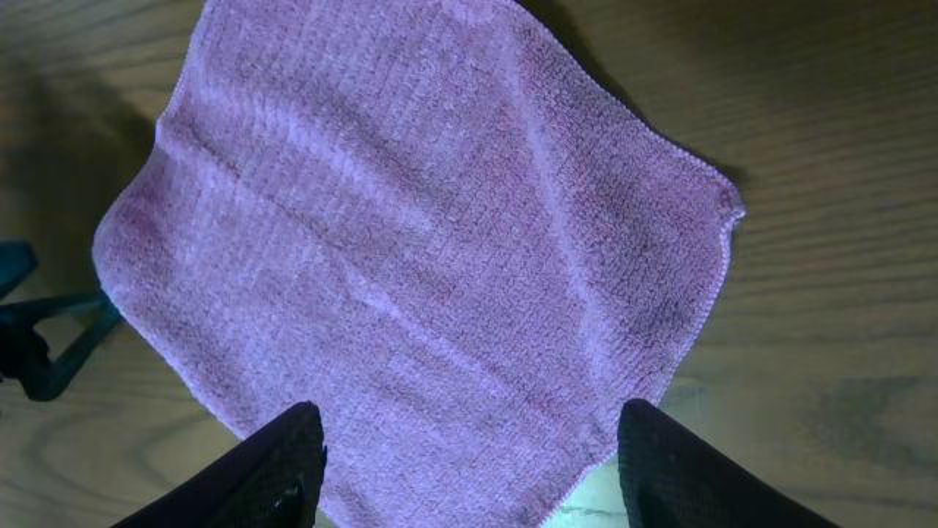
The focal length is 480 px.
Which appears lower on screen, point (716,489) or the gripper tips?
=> Point (716,489).
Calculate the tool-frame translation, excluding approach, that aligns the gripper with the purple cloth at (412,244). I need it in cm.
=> Left by 2.8cm, down by 2.2cm.
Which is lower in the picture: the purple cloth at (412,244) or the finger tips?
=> The finger tips.
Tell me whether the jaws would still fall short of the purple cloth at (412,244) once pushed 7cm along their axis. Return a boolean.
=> True
